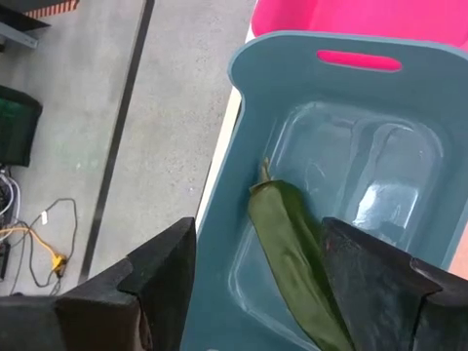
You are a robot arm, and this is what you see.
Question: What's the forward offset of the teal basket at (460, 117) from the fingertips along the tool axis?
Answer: Approx. 6.7 cm.

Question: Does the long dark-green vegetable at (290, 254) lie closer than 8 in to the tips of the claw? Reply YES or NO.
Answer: YES

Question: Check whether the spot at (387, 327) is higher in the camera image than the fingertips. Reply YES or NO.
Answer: NO.

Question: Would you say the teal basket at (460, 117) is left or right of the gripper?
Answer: Right!

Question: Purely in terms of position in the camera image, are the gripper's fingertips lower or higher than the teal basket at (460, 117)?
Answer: Lower.

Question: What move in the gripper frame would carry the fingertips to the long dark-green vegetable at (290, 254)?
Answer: 3.0 cm right; 6.3 cm down; 8.2 cm forward.

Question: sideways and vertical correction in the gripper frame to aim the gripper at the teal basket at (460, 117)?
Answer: 10.9 cm right; 3.0 cm up.

